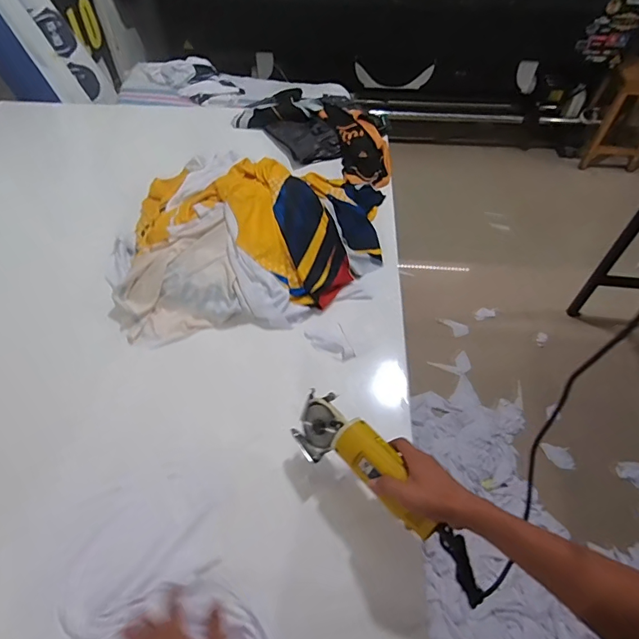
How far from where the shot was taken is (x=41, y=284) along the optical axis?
1608 mm

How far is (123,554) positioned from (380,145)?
1120 mm

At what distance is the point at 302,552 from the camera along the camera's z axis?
631mm

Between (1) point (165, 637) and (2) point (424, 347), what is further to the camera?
(2) point (424, 347)

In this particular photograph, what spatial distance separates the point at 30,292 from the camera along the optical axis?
1.575 meters

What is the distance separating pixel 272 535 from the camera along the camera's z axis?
644 mm

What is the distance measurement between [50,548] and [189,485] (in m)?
0.198

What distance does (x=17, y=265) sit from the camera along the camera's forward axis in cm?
157.2

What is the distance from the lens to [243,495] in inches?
26.71

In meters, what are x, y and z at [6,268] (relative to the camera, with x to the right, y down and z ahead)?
(-1.092, -0.180, 1.548)

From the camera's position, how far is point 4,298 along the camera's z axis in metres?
1.512

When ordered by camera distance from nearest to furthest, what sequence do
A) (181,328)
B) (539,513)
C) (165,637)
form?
(165,637), (181,328), (539,513)

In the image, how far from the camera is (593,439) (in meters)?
1.657

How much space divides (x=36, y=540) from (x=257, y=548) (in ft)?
1.024

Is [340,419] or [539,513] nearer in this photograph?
[340,419]

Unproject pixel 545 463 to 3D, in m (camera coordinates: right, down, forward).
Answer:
(0.808, 0.515, 1.584)

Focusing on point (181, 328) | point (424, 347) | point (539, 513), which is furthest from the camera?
point (424, 347)

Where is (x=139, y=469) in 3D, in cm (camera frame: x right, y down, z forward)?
(-28.3, 23.7, 69.9)

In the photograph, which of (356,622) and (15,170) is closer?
(356,622)

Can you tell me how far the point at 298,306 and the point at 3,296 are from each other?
47.73 inches

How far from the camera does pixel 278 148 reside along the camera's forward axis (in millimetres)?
1265

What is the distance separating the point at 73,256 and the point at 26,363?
433 mm

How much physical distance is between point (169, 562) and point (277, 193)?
715 mm
